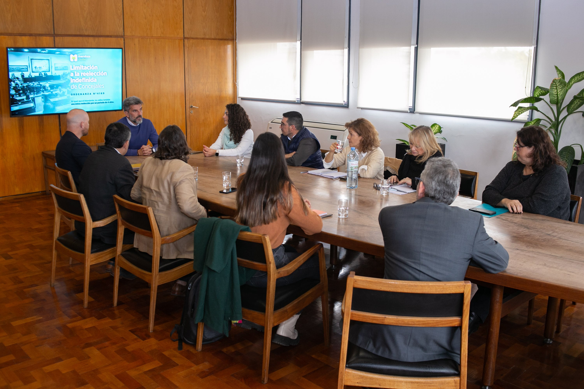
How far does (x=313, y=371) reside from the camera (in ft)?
9.57

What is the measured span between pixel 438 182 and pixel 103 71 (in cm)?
625

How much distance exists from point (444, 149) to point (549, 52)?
1617 millimetres

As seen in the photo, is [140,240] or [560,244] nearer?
[560,244]

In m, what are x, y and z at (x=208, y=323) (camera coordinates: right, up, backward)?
(-0.48, -0.74, -2.89)

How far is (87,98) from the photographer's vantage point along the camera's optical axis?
7145mm

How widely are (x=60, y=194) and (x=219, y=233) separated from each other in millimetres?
1613

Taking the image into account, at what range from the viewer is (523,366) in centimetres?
295

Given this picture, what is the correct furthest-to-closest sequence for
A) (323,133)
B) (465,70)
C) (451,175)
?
(323,133) → (465,70) → (451,175)

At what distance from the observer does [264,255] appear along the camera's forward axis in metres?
2.67

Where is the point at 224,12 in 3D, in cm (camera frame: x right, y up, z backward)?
(-119, 320, -885)

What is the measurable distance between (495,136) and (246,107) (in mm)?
4703

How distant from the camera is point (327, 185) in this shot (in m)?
4.13

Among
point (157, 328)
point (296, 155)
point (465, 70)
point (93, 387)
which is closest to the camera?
point (93, 387)

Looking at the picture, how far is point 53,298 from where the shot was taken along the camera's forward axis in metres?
3.86

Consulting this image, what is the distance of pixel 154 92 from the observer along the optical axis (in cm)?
817

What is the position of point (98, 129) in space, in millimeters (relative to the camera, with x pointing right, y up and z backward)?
(-2865, 961, -7473)

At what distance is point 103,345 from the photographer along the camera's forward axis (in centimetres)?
320

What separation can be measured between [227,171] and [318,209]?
1.57 meters

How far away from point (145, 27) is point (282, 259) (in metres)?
6.16

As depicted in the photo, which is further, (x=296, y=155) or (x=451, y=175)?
(x=296, y=155)

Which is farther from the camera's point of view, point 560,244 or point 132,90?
point 132,90

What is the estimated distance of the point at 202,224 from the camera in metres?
2.77
